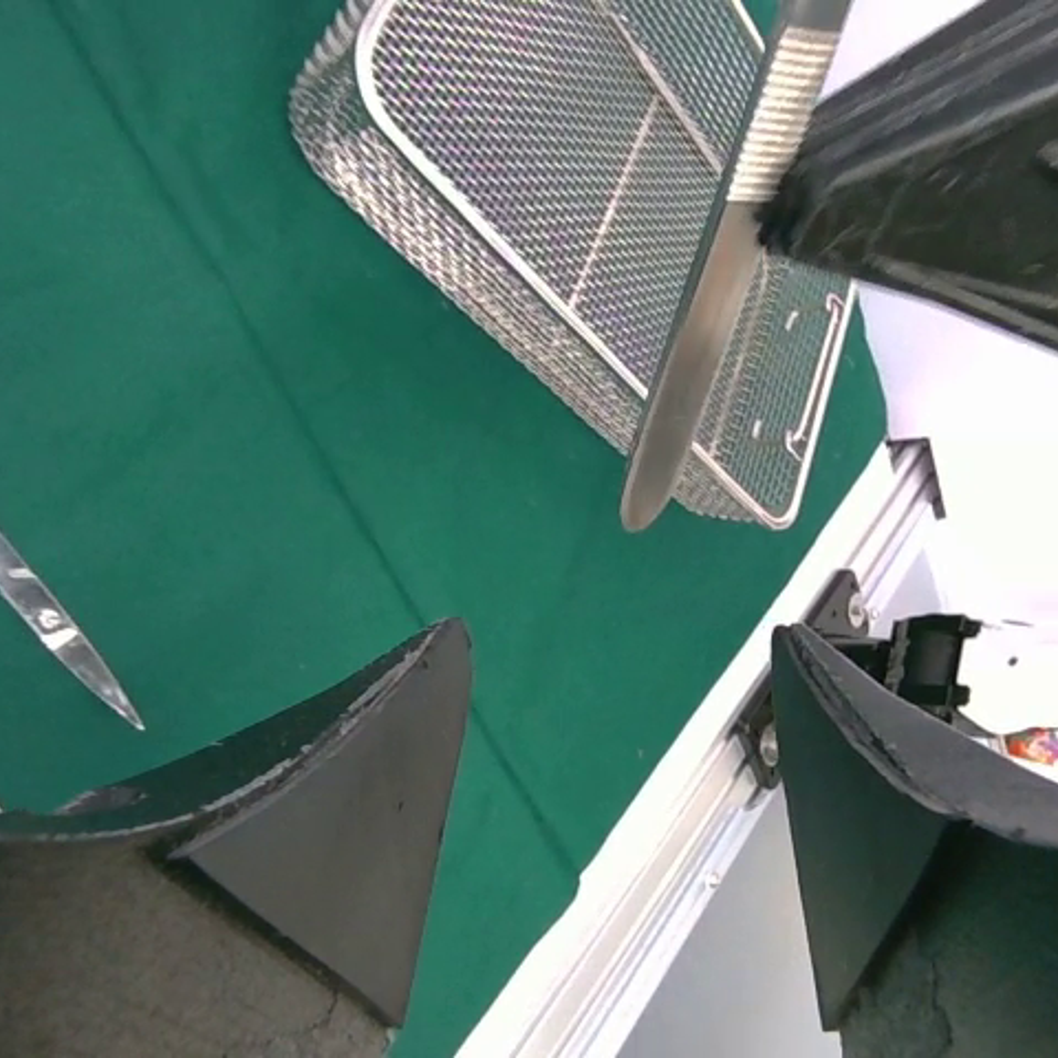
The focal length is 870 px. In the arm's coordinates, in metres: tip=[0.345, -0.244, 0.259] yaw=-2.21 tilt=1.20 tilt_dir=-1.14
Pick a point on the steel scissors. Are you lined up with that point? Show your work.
Steel scissors: at (23, 589)
Spot straight below the gripper: (114, 615)
Gap right in the image ≈ -0.027 m
Gap up in the image ≈ 0.008 m
Image right, in the arm's axes = (cos(yaw), sin(yaw)) = (cos(-2.21), sin(-2.21)) = (-0.597, -0.803)
Image up, in the arm's axes = (-sin(yaw), cos(yaw)) = (0.803, -0.597)
Move = gap right × image right + gap up × image up = -0.027 × (-0.597, -0.803) + 0.008 × (0.803, -0.597) = (0.023, 0.017) m
Target = tip + move = (0.345, -0.244) + (0.023, 0.017) = (0.368, -0.227) m
Length of the move = √(0.023² + 0.017²) = 0.029 m
Lined up (within 0.02 m)? 0.029 ≥ 0.02, so no
